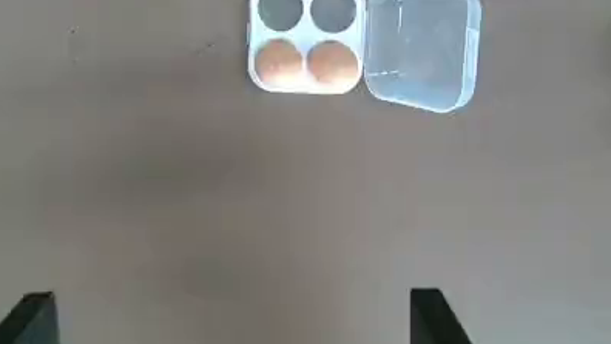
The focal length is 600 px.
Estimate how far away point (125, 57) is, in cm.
57.6
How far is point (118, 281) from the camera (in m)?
0.611
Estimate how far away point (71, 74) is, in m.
0.582
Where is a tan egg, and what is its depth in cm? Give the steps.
Position in the image: (334, 65)
Opposite edges: (315, 47), (354, 86)
Size in pixels = √((354 - 315)² + (86 - 47)²) = 55 px
Physical size ≈ 4.9 cm
Depth = focal length × physical size / size in pixels = 600 × 4.9 / 55 = 53.5 cm
